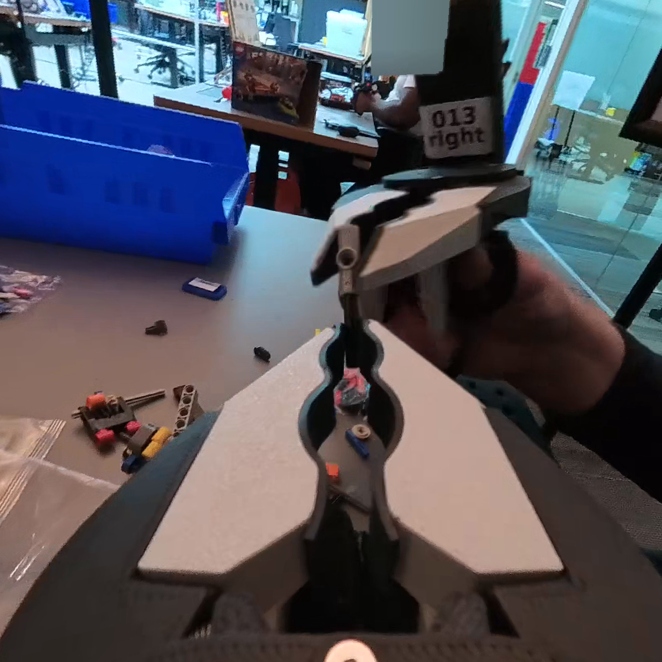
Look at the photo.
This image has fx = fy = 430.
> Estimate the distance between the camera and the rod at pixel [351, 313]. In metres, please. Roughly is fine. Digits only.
0.14
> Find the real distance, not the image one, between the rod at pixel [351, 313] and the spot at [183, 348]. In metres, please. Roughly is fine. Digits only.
0.23
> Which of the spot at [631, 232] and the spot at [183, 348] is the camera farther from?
spot at [631, 232]
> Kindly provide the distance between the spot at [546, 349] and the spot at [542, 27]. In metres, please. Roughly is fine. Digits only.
5.50
